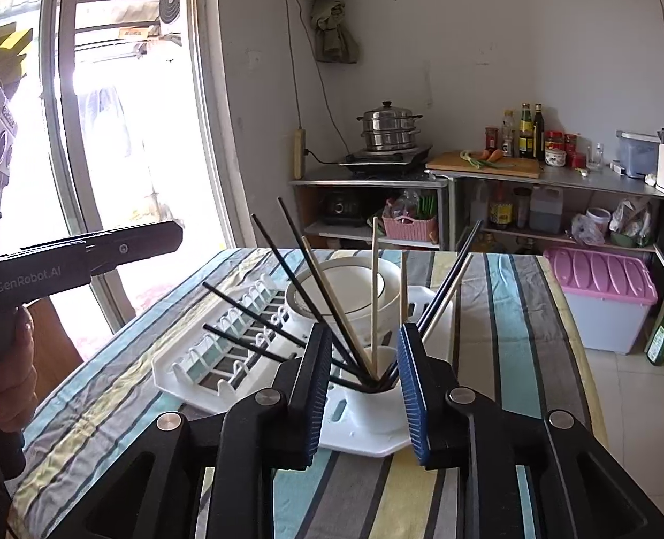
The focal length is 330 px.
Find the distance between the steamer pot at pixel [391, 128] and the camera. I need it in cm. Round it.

132 centimeters

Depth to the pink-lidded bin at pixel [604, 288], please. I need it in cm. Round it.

95 centimeters

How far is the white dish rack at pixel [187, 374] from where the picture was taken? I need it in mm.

384 millimeters

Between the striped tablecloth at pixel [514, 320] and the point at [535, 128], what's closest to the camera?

the striped tablecloth at pixel [514, 320]

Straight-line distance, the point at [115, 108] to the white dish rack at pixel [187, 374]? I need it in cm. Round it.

273 centimeters

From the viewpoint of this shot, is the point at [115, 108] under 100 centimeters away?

no

